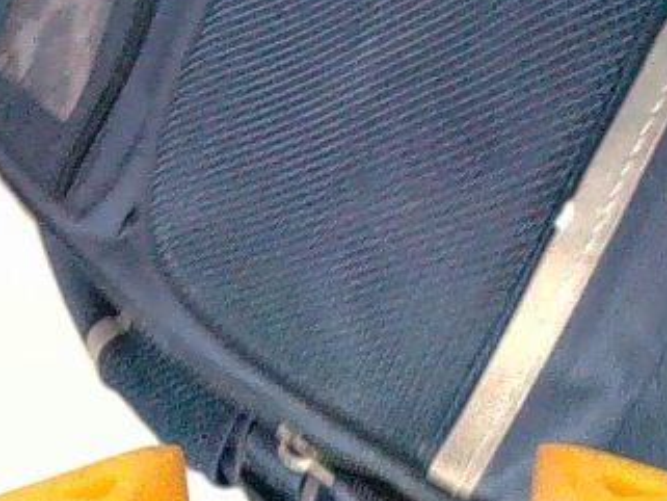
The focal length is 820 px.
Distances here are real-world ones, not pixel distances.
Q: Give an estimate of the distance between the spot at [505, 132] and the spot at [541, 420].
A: About 53 mm, straight-line.
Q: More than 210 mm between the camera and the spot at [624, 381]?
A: No.
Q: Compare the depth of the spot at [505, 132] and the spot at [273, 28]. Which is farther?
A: The spot at [273, 28] is farther.
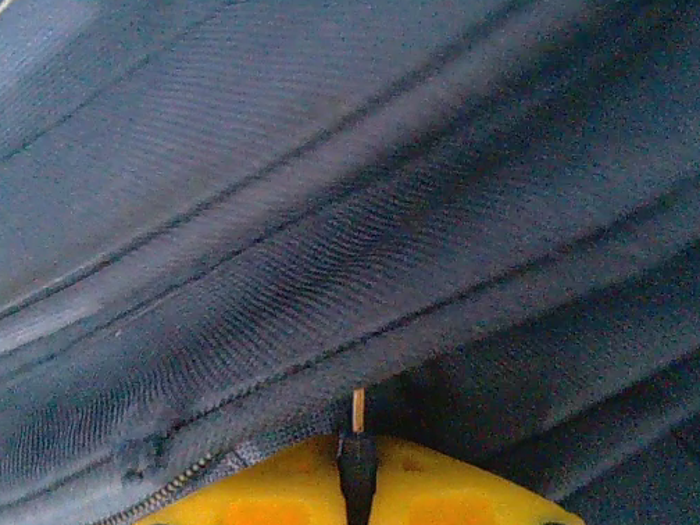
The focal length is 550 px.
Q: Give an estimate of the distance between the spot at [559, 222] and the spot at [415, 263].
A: About 21 mm, straight-line.
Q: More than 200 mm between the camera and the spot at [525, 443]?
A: No.
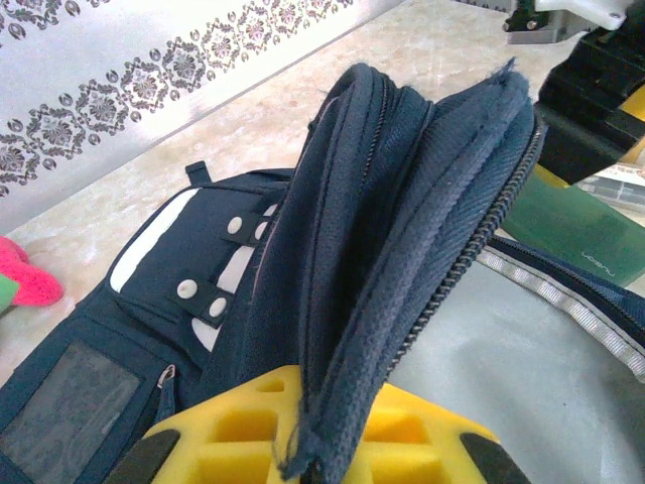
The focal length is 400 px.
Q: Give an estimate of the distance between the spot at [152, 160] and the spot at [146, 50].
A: About 133 mm, straight-line.
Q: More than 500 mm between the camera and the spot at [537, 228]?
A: No.
